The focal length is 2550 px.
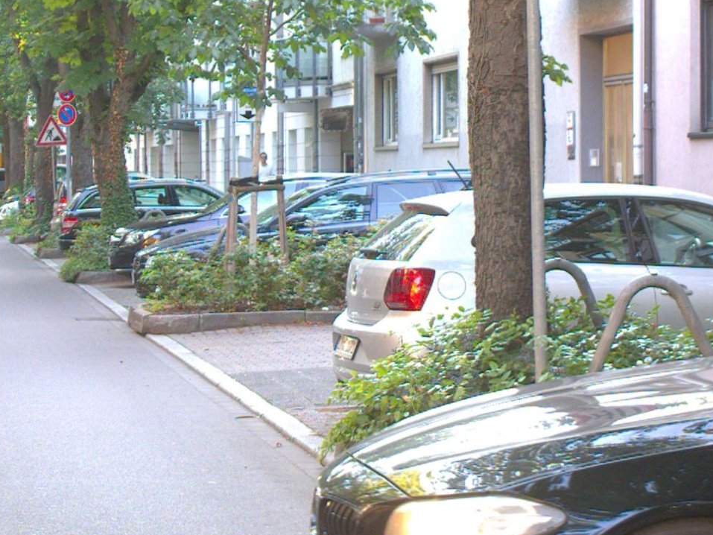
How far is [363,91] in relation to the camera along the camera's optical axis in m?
54.7

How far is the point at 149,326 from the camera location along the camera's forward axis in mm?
26907

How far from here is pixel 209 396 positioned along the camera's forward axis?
18392 millimetres

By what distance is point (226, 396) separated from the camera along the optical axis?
60.4 ft

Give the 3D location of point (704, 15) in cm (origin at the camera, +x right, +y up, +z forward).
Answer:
(404, 291, 2989)

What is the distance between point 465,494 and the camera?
22.1 ft

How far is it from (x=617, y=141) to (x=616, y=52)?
1.22m

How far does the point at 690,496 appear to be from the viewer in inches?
258

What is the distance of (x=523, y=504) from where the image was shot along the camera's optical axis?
6600 millimetres

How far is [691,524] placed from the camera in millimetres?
6507

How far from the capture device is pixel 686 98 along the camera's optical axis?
3071 centimetres

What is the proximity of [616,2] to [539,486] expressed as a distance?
28121 millimetres

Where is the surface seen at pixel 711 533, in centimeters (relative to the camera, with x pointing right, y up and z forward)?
(89, -66, 647)

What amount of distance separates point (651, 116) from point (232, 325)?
10.5 meters

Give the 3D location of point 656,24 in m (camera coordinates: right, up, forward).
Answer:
(3.71, 2.98, 31.77)
